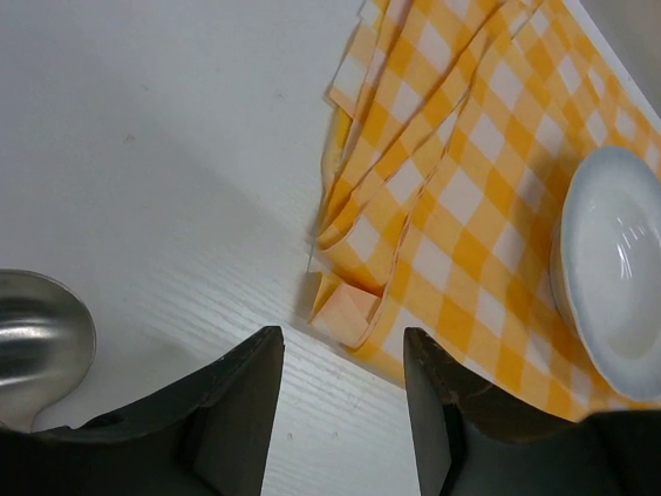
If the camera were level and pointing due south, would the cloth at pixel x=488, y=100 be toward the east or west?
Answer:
west
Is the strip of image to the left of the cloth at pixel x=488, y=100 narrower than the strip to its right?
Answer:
no
